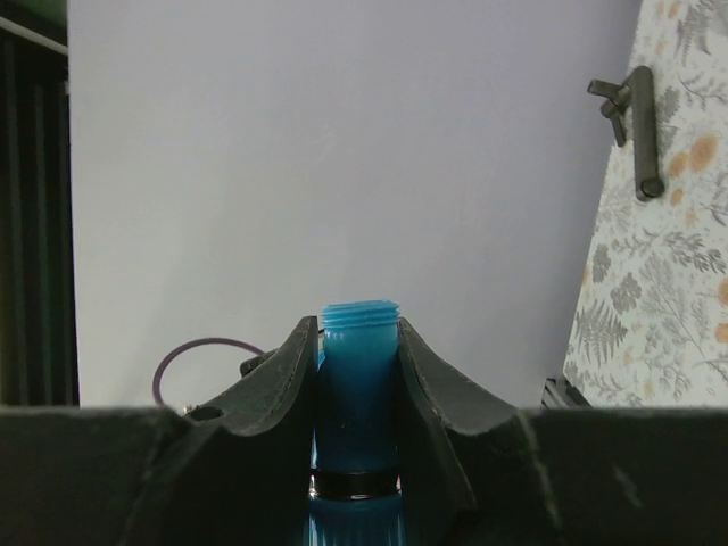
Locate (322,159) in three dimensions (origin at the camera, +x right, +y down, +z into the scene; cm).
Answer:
(-6.9, -19.9, 77.3)

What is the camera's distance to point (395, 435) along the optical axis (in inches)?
4.67

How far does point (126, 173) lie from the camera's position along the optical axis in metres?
0.794

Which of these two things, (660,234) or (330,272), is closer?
(660,234)

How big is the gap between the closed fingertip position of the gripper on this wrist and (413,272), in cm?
66.2

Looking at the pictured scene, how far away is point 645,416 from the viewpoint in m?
0.034

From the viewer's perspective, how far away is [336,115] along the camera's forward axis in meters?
0.758

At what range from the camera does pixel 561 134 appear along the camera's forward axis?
2.436 feet

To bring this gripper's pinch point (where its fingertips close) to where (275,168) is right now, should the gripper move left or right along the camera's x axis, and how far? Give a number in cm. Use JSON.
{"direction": "left", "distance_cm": 14.9}

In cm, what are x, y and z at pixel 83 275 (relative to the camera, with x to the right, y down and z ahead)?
(-52.8, 0.2, 83.8)

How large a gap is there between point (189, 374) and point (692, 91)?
0.897 metres

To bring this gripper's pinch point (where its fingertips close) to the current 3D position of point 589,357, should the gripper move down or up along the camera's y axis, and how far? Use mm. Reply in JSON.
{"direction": "down", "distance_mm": 109}

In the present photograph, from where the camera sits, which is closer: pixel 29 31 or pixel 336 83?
pixel 336 83

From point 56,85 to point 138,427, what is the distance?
251.8 centimetres

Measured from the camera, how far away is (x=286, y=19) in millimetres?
732

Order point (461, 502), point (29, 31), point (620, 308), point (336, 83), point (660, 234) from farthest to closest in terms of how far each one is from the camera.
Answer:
point (29, 31), point (336, 83), point (620, 308), point (660, 234), point (461, 502)

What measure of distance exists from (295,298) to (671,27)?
0.680m

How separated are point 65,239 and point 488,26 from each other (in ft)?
6.665

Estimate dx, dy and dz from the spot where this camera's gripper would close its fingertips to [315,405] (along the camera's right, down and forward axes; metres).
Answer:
(-0.010, 0.016, -0.036)

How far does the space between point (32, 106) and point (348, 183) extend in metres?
1.959

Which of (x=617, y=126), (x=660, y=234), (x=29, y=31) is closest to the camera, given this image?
(x=660, y=234)

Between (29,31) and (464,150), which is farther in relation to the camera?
(29,31)

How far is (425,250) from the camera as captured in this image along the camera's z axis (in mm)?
795

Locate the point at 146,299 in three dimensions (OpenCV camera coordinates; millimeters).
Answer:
(-409, 48, 839)

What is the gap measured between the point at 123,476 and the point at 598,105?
2.822 feet

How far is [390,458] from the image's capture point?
4.42 inches

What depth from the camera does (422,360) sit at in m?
0.103
